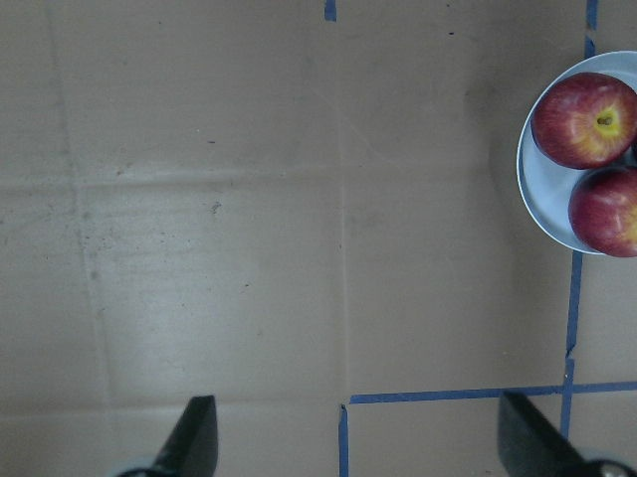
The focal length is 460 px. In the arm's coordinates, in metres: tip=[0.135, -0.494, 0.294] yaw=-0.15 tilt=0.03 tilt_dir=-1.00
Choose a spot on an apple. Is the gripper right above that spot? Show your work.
Apple: at (584, 118)
Where the gripper would land: (329, 261)
Gap right in the picture ≈ 0.202 m
Gap up in the picture ≈ 0.123 m
Picture right, in the arm's axes = (cos(yaw), sin(yaw)) = (cos(-0.15), sin(-0.15)) = (0.989, -0.149)
Picture up, in the arm's axes = (-sin(yaw), cos(yaw)) = (0.149, 0.989)
Move = gap right * picture right + gap up * picture up = 0.202 * (0.989, -0.149) + 0.123 * (0.149, 0.989) = (0.218, 0.092) m
Goal = tip + move = (0.135, -0.494) + (0.218, 0.092) = (0.353, -0.402) m
Distance to move = sqrt(0.218^2 + 0.092^2) = 0.237 m
Lined up (within 0.02 m)? 0.237 >= 0.02, so no
